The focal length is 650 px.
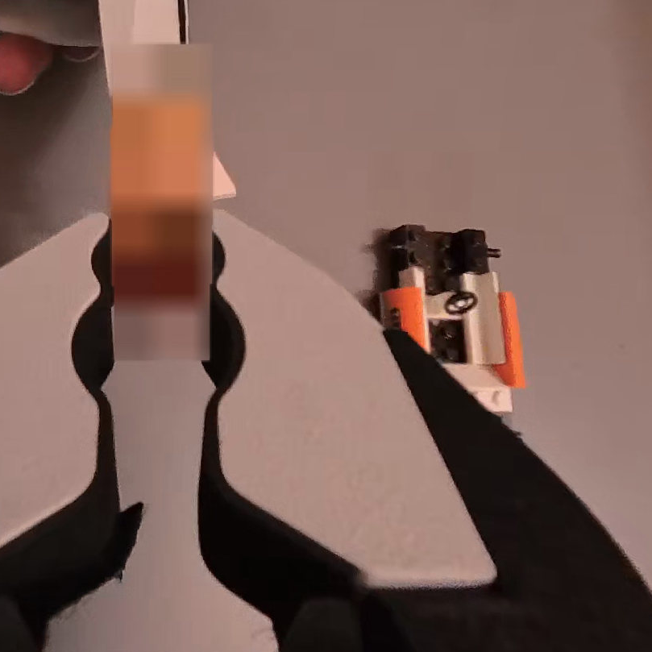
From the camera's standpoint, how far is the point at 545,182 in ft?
0.94

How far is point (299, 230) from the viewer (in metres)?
0.23

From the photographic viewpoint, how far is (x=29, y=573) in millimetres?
64

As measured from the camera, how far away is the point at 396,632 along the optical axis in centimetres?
6.7

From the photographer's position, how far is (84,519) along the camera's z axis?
6.8 centimetres
